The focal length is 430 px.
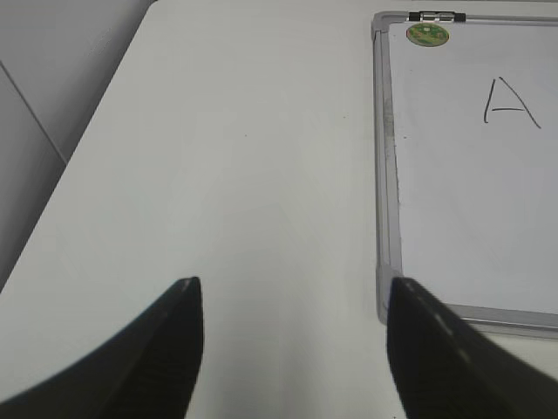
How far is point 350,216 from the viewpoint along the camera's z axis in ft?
1.365

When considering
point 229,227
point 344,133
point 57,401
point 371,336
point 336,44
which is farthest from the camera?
point 336,44

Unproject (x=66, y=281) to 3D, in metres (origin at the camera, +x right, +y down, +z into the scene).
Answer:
(-0.189, 0.077, 0.385)

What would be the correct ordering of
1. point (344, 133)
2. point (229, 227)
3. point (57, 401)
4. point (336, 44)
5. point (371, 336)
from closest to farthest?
1. point (57, 401)
2. point (371, 336)
3. point (229, 227)
4. point (344, 133)
5. point (336, 44)

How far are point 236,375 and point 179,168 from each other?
228 millimetres

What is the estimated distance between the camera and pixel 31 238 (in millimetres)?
416

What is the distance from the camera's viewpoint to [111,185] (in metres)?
0.452

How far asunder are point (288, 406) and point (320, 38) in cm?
47.2

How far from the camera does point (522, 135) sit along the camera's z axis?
46.6cm

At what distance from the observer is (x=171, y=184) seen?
450 millimetres

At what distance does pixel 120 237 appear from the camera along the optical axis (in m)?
0.412

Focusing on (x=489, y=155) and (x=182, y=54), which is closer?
(x=489, y=155)

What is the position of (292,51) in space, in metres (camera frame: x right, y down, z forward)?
(0.018, -0.197, 0.587)

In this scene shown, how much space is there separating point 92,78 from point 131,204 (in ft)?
0.764

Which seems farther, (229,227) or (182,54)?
(182,54)

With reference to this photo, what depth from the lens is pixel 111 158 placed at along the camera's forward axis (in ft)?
1.567

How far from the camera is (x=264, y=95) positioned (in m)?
0.534

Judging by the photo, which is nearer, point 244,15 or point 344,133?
point 344,133

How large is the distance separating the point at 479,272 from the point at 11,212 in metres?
0.464

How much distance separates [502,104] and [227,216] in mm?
340

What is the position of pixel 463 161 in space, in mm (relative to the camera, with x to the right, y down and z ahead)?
(191, -35, 448)

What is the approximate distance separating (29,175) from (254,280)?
28.8cm

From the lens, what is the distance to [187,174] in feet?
1.505
